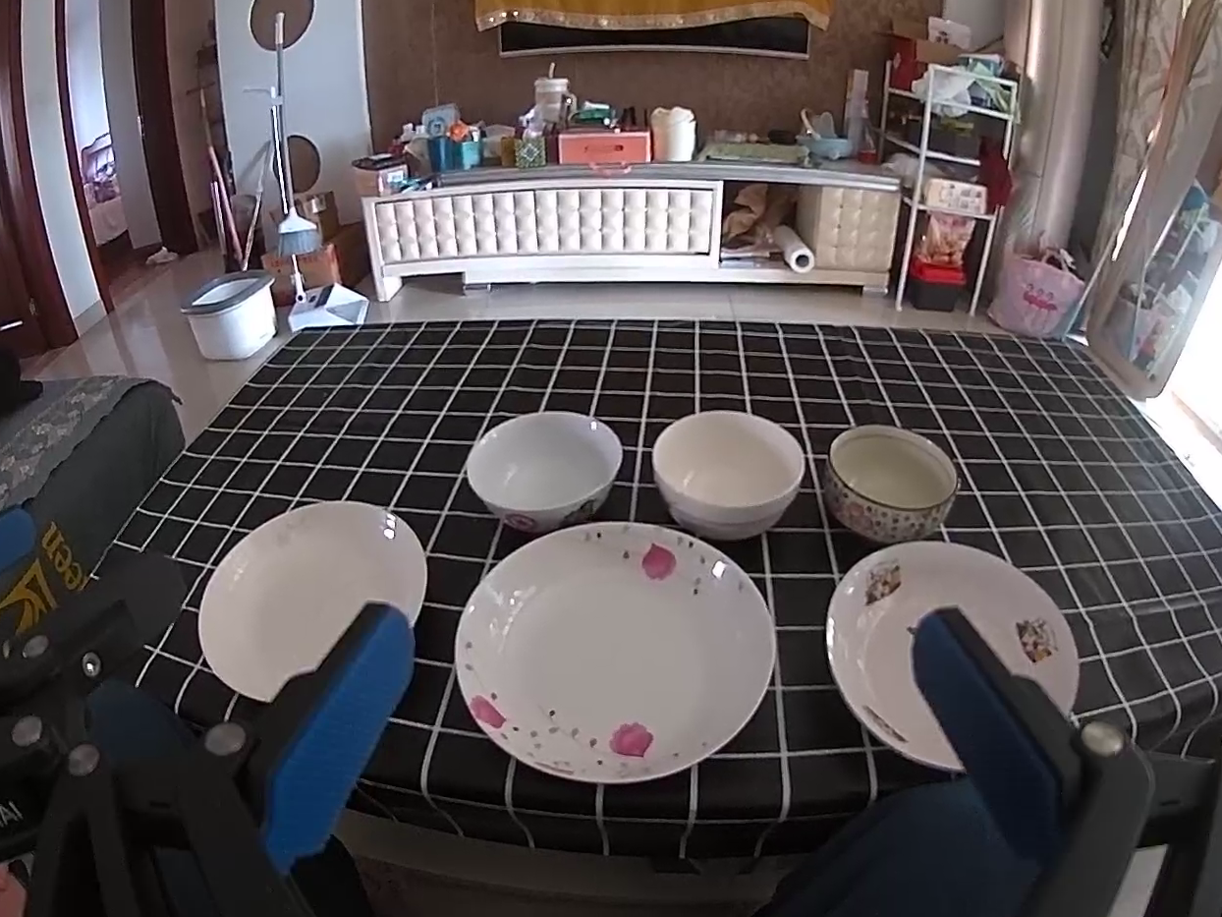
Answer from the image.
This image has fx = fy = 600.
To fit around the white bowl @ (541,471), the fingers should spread 115mm.
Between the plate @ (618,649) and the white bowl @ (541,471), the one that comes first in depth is the plate.
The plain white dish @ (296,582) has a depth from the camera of 379mm.
